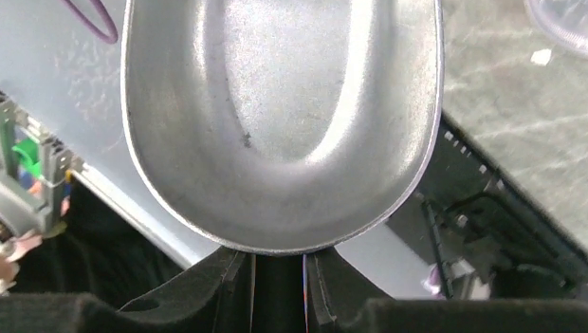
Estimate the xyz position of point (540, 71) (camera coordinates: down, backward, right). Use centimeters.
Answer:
(-6.0, -25.8, 15.6)

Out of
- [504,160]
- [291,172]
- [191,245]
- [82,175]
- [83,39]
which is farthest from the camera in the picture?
[82,175]

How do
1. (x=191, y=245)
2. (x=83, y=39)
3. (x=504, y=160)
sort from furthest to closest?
(x=191, y=245) > (x=83, y=39) > (x=504, y=160)

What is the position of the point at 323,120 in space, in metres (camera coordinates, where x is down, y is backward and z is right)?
(-0.015, -0.134, 0.010)

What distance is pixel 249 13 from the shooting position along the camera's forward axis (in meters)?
0.13

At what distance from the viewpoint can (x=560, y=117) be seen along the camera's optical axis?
0.27 metres

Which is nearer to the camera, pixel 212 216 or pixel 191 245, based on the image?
pixel 212 216

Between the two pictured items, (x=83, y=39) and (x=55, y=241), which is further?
(x=55, y=241)

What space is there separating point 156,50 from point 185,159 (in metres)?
0.03

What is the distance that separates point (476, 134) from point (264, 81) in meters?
0.23

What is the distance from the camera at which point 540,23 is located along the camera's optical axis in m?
0.24

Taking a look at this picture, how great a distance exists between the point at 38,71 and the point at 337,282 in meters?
0.62

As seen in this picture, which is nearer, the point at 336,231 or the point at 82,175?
the point at 336,231

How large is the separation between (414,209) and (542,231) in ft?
0.34

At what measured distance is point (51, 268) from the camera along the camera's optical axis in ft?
3.02

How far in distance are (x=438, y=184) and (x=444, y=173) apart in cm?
1.4

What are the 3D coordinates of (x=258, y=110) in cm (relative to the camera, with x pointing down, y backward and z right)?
(-1.8, -13.4, -1.2)

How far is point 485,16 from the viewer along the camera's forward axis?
0.835 feet

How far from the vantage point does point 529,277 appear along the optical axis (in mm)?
329

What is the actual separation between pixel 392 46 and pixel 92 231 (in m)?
1.02

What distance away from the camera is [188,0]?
0.395 ft

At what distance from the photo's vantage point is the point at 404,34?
0.383ft

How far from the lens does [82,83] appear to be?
1.734 ft
